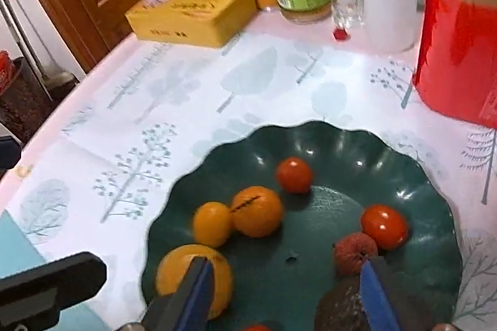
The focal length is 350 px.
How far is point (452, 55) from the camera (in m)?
0.246
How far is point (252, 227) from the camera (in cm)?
25.4
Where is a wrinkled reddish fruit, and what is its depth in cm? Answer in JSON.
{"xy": [350, 253], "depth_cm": 22.8}
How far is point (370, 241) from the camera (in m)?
0.232
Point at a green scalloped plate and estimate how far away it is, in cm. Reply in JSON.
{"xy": [284, 271], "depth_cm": 25.5}
